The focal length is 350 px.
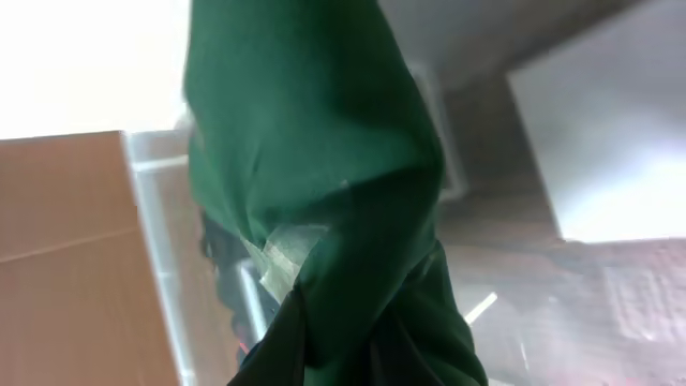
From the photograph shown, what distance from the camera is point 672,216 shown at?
0.364ft

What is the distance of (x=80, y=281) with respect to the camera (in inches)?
26.16

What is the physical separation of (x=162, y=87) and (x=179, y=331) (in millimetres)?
563

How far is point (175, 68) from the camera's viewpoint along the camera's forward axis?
564 millimetres

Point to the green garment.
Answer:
(321, 183)

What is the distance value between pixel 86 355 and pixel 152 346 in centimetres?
11.1

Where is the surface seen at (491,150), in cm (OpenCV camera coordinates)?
(6.9, -1.9, 15.7)

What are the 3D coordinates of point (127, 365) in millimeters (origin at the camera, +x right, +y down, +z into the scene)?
(-420, 343, 680)

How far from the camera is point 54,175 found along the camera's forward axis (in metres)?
0.67

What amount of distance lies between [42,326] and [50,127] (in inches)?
14.52

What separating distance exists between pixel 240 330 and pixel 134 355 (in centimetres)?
68.1

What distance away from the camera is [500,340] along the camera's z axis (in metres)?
0.17

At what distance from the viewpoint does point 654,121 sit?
0.360ft

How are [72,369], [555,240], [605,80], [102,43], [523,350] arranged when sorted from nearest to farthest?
[605,80] → [555,240] → [523,350] → [102,43] → [72,369]

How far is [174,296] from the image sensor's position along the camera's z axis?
0.17 m

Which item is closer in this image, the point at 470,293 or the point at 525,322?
the point at 525,322

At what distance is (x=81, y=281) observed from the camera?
0.67 meters
